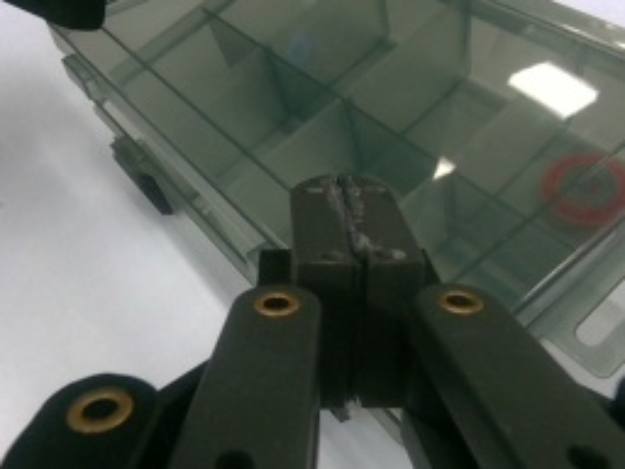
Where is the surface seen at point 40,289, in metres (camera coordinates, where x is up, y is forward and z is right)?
(-0.024, 0.231, -0.121)

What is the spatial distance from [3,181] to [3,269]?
5.9 cm

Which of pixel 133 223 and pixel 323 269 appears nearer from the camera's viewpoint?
pixel 323 269

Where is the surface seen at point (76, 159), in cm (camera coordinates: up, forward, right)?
(3.8, 26.9, -12.2)

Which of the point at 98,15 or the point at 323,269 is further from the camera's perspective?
the point at 98,15

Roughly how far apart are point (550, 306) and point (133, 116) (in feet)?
0.553

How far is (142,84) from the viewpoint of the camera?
0.231m

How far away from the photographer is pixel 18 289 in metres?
0.234

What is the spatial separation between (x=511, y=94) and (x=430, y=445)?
18.3 centimetres

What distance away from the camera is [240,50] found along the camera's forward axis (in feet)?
0.748

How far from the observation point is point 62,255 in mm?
238

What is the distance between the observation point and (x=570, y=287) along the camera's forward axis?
0.137 meters

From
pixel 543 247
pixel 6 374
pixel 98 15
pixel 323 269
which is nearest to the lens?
pixel 323 269

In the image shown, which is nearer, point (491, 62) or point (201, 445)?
point (201, 445)

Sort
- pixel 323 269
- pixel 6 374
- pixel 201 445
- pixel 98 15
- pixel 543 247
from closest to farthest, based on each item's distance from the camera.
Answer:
pixel 201 445 < pixel 323 269 < pixel 543 247 < pixel 98 15 < pixel 6 374

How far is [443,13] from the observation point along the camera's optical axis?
196 mm

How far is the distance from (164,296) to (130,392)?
15.9cm

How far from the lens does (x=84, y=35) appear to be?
242 mm

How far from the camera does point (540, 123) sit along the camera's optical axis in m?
0.178

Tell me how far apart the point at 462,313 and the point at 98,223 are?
210 mm

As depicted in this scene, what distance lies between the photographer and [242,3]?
0.807 feet

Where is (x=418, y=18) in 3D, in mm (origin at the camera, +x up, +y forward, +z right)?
(95, 233, 46)

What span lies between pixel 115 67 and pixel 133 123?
3.7 cm
